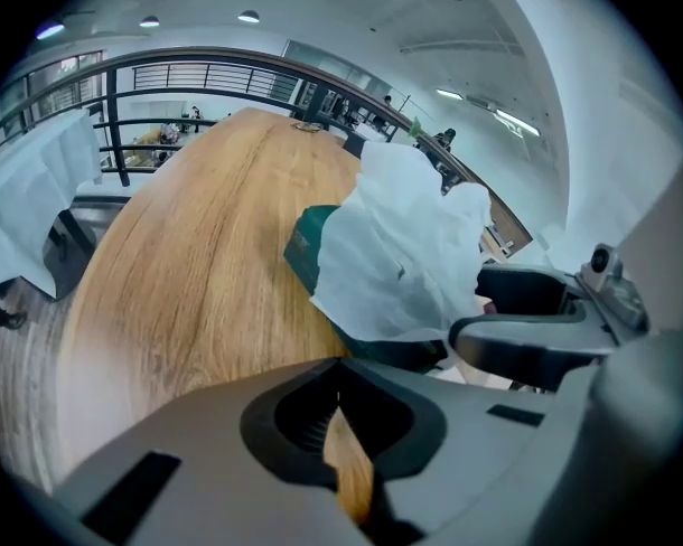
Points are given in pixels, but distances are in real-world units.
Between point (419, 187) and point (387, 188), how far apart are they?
0.074 ft

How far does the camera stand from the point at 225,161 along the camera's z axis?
0.726ft

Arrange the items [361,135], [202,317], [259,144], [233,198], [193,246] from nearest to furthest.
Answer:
[202,317], [193,246], [233,198], [259,144], [361,135]

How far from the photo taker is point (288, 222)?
0.698ft

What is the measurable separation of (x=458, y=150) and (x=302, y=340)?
545.0 centimetres

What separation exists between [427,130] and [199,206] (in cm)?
514.4

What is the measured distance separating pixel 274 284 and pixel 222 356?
8.0 cm

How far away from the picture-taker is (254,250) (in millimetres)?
168

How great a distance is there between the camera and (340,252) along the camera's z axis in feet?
0.403

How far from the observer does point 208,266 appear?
136 mm

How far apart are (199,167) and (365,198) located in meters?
0.271

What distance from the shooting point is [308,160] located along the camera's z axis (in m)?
0.344

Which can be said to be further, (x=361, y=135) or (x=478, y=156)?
(x=478, y=156)

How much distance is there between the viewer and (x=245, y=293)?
141mm

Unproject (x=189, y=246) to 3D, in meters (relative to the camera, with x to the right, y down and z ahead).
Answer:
(-0.151, -0.027, 0.134)

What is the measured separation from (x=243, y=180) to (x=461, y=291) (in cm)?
29.4

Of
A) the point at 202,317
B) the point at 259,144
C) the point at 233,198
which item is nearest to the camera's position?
the point at 202,317

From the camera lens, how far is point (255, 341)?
0.125 meters

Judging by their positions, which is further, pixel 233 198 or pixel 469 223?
pixel 233 198

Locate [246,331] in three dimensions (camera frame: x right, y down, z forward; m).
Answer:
(-0.079, 0.049, 0.126)

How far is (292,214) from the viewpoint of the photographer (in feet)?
0.737

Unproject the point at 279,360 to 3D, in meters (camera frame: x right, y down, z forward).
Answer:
(-0.051, 0.073, 0.126)
